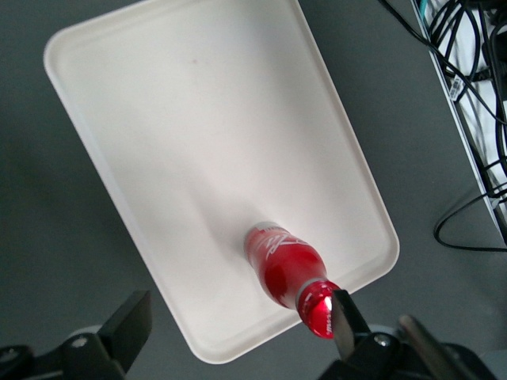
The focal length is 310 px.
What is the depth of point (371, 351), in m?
0.089
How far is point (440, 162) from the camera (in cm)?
35.9
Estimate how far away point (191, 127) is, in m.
0.309
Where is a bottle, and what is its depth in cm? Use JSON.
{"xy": [289, 268], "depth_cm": 22.8}
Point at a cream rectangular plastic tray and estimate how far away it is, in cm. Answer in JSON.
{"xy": [204, 108], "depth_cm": 31.1}
